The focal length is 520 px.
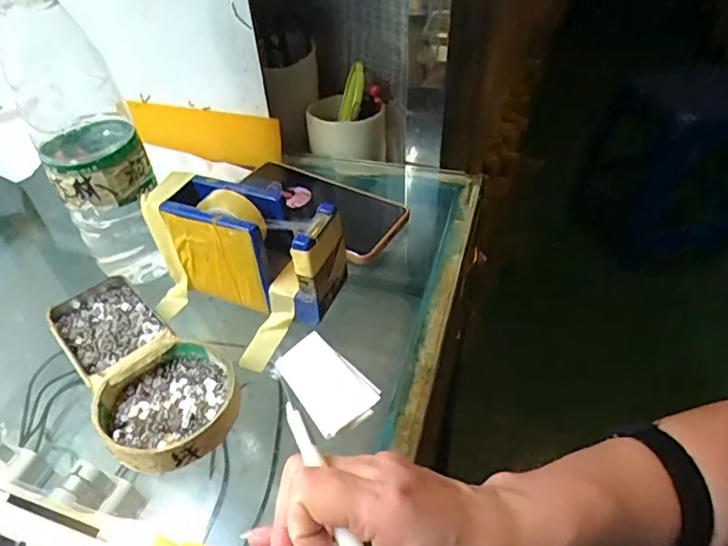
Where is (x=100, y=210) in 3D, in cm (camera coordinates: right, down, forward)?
(-18.6, -4.4, 36.7)

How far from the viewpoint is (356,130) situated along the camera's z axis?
526 millimetres

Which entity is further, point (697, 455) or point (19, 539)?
point (697, 455)

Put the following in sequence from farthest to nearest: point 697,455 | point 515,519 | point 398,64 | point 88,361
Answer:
point 398,64
point 88,361
point 697,455
point 515,519

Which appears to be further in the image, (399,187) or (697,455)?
(399,187)

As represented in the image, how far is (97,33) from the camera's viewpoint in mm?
515

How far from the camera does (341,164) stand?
541mm

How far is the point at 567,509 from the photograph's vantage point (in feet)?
0.862

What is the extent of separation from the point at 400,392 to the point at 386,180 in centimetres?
25.6

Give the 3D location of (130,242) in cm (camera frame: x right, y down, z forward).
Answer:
(-17.6, -2.3, 39.3)

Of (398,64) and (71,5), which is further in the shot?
(398,64)

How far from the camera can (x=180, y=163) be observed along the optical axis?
21.73 inches

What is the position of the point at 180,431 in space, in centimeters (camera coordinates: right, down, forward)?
(-11.2, 9.6, 31.6)

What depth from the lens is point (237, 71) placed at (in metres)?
0.498

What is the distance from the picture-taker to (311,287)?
0.343 meters

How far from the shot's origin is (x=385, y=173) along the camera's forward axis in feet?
1.735

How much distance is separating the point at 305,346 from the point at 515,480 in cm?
15.4

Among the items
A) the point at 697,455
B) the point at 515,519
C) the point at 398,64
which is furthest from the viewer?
the point at 398,64

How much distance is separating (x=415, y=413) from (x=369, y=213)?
300 mm

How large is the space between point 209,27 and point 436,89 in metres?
0.293

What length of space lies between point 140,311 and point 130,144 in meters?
0.121

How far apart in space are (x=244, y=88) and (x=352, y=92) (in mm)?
113

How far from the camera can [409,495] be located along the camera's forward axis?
228 millimetres
